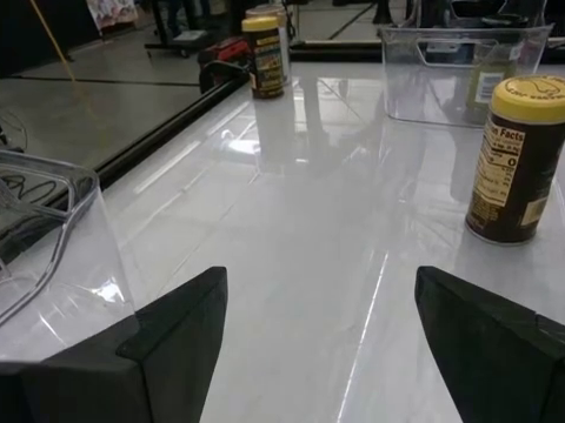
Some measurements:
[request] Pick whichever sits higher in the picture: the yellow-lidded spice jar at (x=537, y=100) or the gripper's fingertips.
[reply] the yellow-lidded spice jar at (x=537, y=100)
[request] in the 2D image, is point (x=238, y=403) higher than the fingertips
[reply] no
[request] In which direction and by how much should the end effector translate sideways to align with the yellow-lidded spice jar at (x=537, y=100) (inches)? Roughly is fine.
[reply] right: 5
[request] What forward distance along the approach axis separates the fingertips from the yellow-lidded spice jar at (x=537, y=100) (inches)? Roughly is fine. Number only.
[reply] 5
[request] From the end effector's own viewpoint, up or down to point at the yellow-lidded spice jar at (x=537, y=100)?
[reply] up
